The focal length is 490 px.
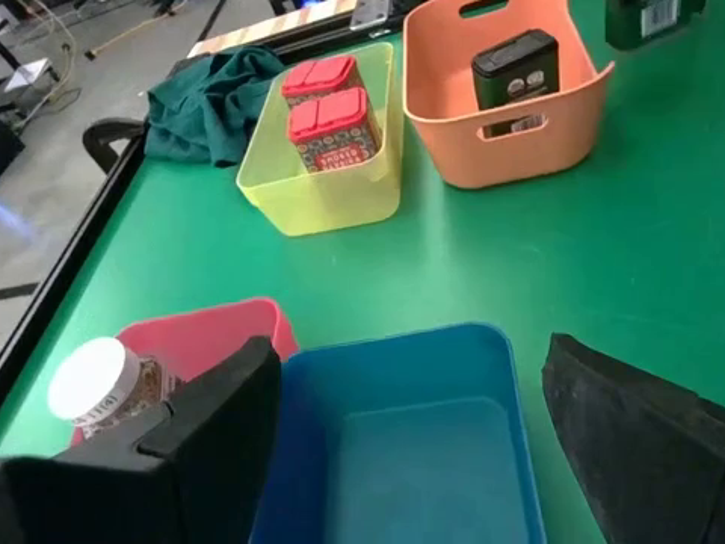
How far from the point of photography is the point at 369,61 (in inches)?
19.11

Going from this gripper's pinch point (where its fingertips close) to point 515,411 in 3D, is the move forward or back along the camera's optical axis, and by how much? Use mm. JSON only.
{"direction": "forward", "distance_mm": 149}

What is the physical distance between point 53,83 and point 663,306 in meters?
4.353

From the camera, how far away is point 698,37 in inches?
16.86

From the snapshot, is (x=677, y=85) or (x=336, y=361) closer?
(x=336, y=361)

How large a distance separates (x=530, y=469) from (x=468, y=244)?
0.653ft

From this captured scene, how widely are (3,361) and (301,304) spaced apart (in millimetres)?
283

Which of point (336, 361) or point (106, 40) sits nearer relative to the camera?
point (336, 361)

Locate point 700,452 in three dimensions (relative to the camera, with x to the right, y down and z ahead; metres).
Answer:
(0.043, 0.023, 0.062)

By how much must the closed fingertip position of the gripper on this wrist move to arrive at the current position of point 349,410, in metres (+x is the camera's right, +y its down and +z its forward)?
(-0.019, 0.065, 0.190)

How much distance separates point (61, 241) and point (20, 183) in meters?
0.905

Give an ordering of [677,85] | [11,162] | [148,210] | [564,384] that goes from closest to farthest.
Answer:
[564,384] < [677,85] < [148,210] < [11,162]

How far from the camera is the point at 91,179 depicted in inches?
100.71

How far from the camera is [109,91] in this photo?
130.32 inches

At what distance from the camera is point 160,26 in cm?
385.0

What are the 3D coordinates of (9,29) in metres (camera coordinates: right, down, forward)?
(-2.939, -2.019, 4.064)

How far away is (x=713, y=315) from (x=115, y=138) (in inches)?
26.50

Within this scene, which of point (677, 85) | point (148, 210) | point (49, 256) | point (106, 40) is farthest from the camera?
point (106, 40)

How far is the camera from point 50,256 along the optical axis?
7.229 ft

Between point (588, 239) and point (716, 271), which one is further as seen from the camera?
point (588, 239)

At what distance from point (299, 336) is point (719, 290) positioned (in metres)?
0.270

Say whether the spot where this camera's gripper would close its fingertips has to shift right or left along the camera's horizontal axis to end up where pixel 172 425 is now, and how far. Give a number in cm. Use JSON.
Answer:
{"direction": "left", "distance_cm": 3.6}

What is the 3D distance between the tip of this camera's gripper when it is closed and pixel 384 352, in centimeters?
15.3

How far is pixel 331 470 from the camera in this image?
0.930 ft

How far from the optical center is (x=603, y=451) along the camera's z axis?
8.2 cm

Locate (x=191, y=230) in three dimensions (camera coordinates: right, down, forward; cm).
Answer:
(-17.4, -4.2, 49.8)

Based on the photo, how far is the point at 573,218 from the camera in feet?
1.143
